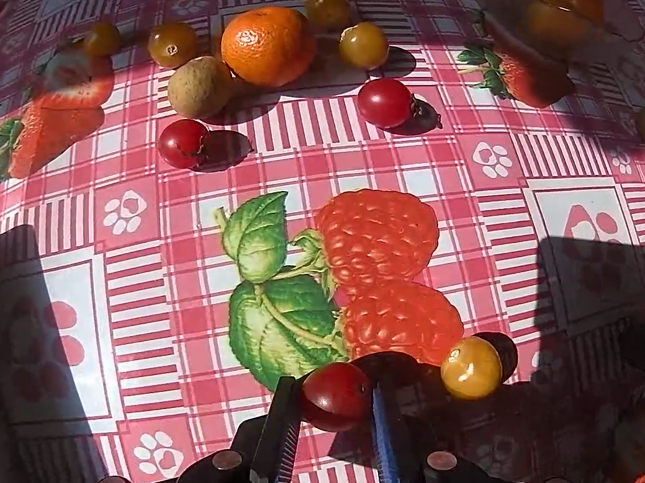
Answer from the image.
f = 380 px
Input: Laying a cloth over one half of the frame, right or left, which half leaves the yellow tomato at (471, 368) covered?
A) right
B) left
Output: A
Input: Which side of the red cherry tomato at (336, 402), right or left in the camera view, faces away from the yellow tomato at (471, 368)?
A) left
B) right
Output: A
